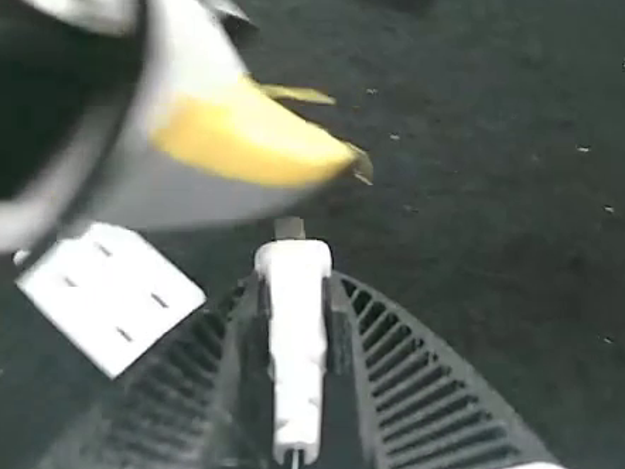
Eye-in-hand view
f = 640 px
Relative to the camera, point (532, 74) sits at a depth of 23 cm.
From where the picture was taken, point (41, 105) is about 8 cm away.
The distance from the camera to point (96, 291) comes out to 19 cm.
The distance separating point (513, 286) and point (96, 291) is roughly 13 cm.
